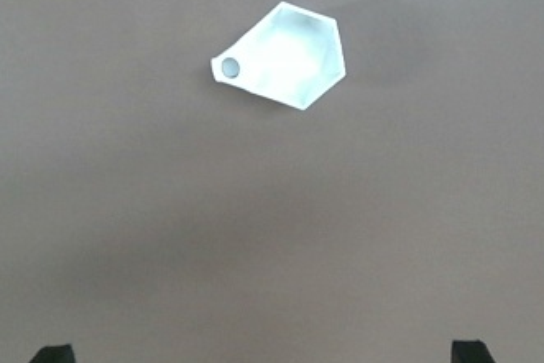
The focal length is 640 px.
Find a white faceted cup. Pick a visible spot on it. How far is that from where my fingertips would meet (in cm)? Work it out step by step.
Where the fingertips would meet: pixel (264, 353), depth: about 16.4 cm
White faceted cup: pixel (281, 56), depth: about 60.4 cm
Forward = object depth - fingertip depth = 60.4 - 16.4 = 44.0 cm
Right of the fingertips: about -1.3 cm
Down from the fingertips: about -12.2 cm
Distance = sqrt(forward^2 + right^2 + down^2) = sqrt(44.0^2 + (-1.3)^2 + (-12.2)^2) = 45.7 cm
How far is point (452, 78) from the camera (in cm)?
63.0
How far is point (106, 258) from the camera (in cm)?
65.8
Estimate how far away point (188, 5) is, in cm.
62.3
